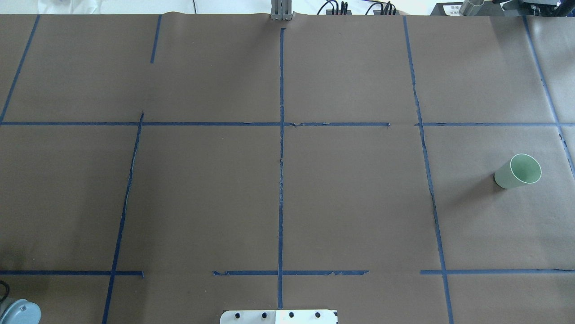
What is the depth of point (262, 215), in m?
0.81
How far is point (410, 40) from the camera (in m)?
1.01
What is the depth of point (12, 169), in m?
0.85
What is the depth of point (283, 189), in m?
0.83
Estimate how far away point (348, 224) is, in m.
0.80
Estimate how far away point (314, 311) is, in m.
0.72
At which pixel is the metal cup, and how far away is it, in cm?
(470, 7), 106.8 cm
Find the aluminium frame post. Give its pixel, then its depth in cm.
(281, 10), 98.9 cm
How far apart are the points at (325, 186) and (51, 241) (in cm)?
70.6
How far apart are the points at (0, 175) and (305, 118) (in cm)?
84.0
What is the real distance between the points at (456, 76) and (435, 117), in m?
0.17
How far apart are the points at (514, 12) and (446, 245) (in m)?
0.94
